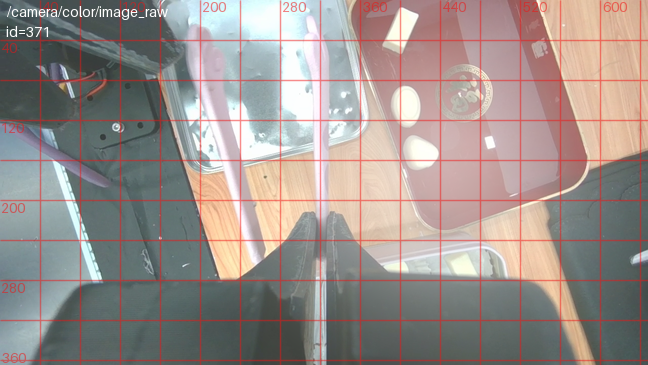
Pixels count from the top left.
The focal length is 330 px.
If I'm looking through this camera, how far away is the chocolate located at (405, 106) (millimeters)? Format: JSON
{"result_mm": 304}
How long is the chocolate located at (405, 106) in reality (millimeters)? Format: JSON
{"result_mm": 38}
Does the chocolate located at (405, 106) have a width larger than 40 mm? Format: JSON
{"result": false}
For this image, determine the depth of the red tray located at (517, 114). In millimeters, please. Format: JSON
{"result_mm": 314}
